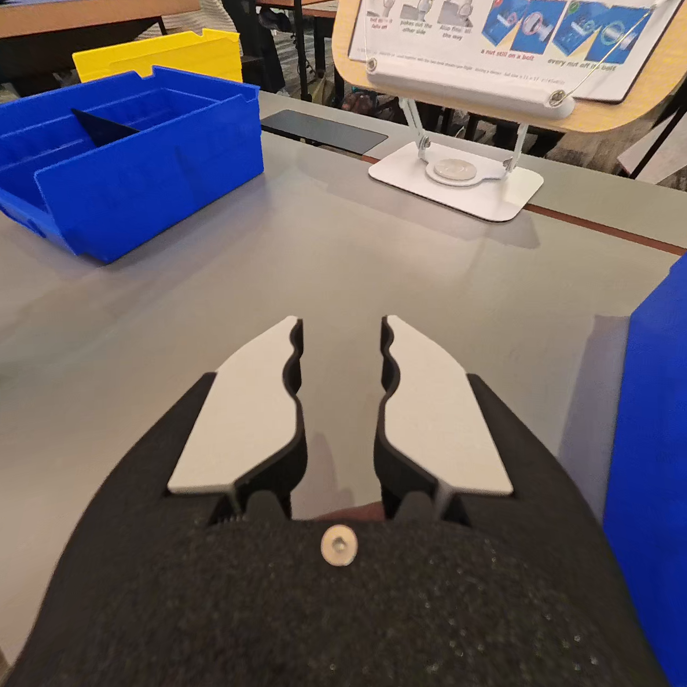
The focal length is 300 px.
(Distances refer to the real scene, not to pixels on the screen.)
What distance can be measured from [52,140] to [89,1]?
0.387 meters

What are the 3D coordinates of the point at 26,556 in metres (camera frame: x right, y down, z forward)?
(-0.185, 0.124, 0.172)

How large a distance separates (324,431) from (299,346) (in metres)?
0.114

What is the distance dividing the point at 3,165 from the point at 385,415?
555 millimetres

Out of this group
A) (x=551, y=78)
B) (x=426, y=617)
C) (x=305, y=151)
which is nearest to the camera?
(x=426, y=617)

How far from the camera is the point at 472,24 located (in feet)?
0.928

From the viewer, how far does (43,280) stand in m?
0.311

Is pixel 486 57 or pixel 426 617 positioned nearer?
pixel 426 617

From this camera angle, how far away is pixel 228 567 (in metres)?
0.047

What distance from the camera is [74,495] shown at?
0.627 ft

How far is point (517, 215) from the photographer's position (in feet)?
1.265

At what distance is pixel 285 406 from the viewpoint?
0.264ft

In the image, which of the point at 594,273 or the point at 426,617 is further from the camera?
the point at 594,273

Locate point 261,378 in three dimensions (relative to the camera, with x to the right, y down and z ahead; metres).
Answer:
(-0.025, 0.011, 0.090)

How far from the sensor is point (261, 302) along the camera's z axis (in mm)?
294

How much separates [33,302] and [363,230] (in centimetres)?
35.6

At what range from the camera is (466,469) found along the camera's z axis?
0.215 feet

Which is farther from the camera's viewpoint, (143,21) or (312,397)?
(143,21)

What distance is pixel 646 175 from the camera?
5.538ft

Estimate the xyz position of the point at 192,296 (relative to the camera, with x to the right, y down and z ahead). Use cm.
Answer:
(-15.4, -4.8, 29.9)

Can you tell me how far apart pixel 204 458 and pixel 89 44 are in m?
0.911

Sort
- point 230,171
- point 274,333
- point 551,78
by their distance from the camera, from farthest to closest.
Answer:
1. point 230,171
2. point 551,78
3. point 274,333

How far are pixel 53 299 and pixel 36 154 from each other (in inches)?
9.14
